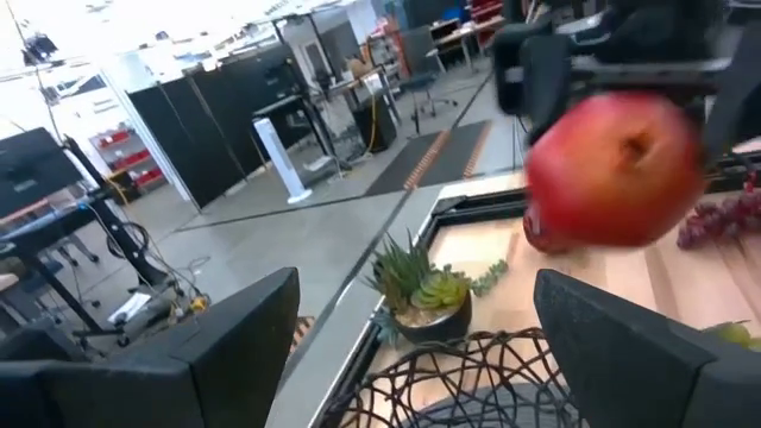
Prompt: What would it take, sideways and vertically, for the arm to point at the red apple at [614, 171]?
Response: right 8.6 cm; up 1.9 cm

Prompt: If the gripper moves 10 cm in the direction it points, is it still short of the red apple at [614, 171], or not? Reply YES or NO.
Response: NO

